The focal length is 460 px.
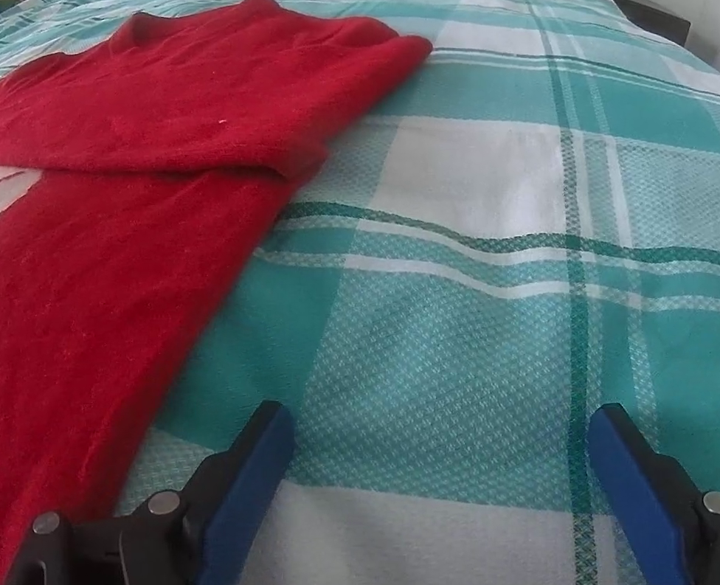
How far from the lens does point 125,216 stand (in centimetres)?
14.8

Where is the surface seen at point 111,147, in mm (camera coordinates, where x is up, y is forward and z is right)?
(64, 178, -116)

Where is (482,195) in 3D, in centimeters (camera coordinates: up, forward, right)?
(3.6, 16.2, 4.5)

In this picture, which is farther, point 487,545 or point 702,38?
point 702,38

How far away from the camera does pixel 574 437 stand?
0.095 metres

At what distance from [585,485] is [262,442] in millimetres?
71

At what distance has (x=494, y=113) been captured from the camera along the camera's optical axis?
0.202 m

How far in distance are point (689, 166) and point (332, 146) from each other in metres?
0.165

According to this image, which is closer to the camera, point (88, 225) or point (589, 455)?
point (589, 455)

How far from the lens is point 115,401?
0.100m

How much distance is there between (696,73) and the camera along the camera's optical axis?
0.246 meters

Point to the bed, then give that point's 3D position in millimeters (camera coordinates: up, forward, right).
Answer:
(580, 299), at (-2, 124, 66)

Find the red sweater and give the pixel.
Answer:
(27, 299)

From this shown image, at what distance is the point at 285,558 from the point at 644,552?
0.069m

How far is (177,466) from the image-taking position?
95 millimetres

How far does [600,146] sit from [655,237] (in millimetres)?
62

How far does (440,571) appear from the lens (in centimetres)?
7.6

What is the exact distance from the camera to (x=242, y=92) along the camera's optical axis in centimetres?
20.5

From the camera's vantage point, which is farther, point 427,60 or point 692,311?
point 427,60
